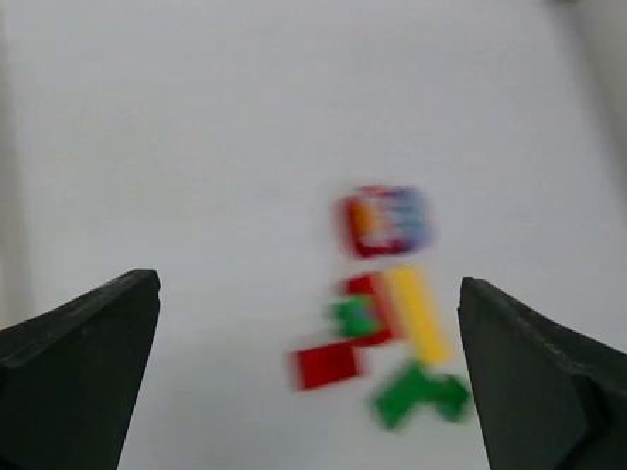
viewer distance to the spot at pixel x=403, y=58 (mm): 631
the spot at pixel x=568, y=432 camera depth (mm): 81
sensor-to-spot at pixel x=526, y=155 distance (mm): 693
depth at the spot at pixel x=163, y=150 (mm): 451
the spot at pixel x=150, y=456 camera depth (mm): 380
the spot at pixel x=518, y=333 z-depth (mm): 101
the spot at pixel x=52, y=367 depth (from camera) (mm): 96
the spot at pixel x=526, y=155 to the spot at pixel x=568, y=432 dist (mm): 667
